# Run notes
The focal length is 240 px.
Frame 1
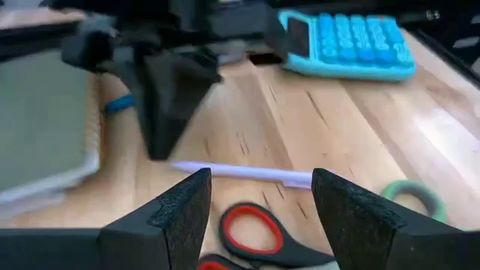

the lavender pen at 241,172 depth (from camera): 20 centimetres
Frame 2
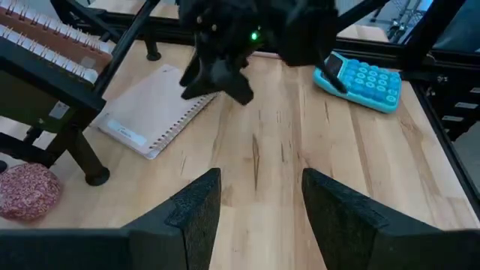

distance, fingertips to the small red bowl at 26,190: 29 centimetres
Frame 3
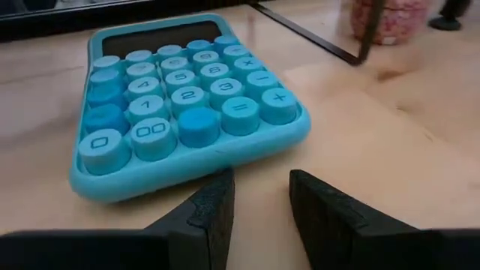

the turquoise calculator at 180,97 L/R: Left
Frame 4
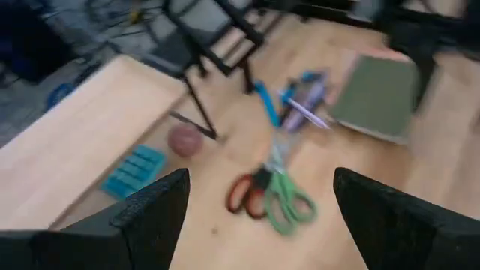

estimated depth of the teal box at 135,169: 46 centimetres
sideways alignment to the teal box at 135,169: Left 21 centimetres
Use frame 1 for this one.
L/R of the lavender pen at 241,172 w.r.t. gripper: Left
